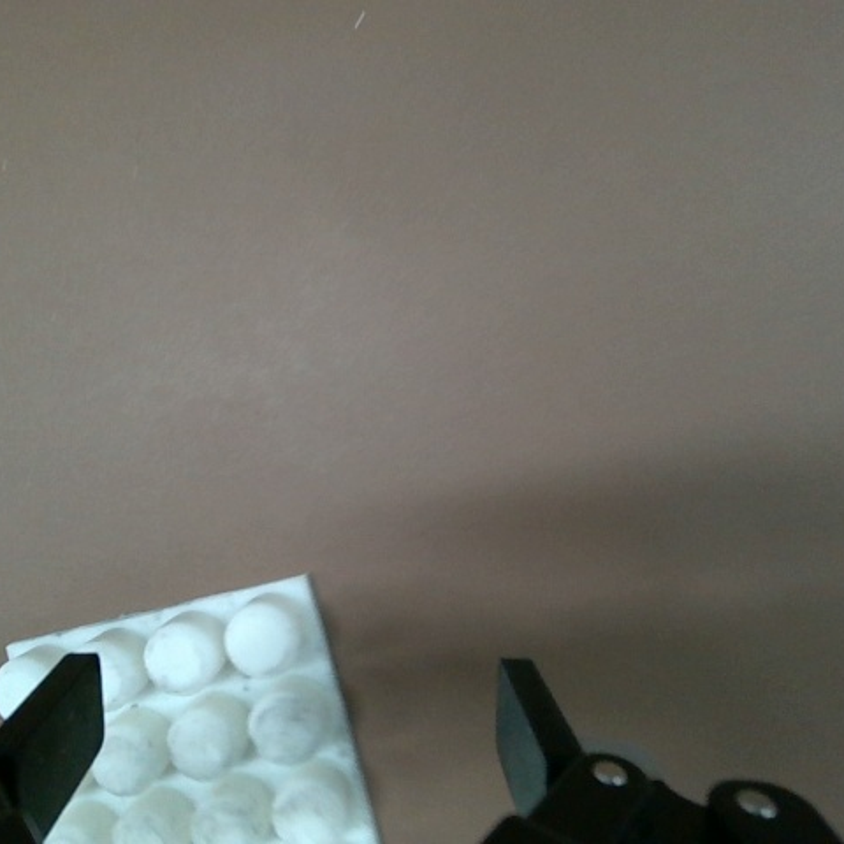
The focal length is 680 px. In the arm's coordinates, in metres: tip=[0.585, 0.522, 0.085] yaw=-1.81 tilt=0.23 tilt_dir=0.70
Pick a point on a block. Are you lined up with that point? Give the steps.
Block: pixel (227, 748)
Going straight down, the gripper lands at: (365, 589)
Offset right in the image ≈ -0.048 m
Offset up in the image ≈ -0.055 m
Image right, in the arm's axes = (cos(yaw), sin(yaw)) = (cos(-1.81), sin(-1.81)) = (-0.237, -0.972)
Image up, in the arm's axes = (-sin(yaw), cos(yaw)) = (0.972, -0.237)
Move = offset right × image right + offset up × image up = -0.048 × (-0.237, -0.972) + (-0.055) × (0.972, -0.237) = (-0.042, 0.060) m
New position = tip + move = (0.585, 0.522) + (-0.042, 0.060) = (0.543, 0.582) m
Distance to move = √((-0.042)² + 0.060²) = 0.073 m
Lined up (within 0.02 m)? 0.073 ≥ 0.02, so no
